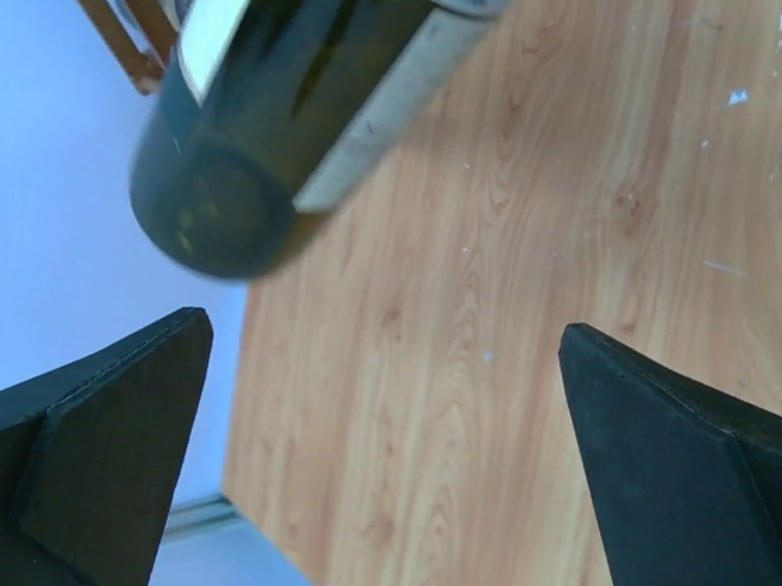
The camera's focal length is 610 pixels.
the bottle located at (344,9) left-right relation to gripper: left
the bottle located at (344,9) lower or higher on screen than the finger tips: higher
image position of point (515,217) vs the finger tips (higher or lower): higher
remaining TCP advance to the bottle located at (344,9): 5 centimeters
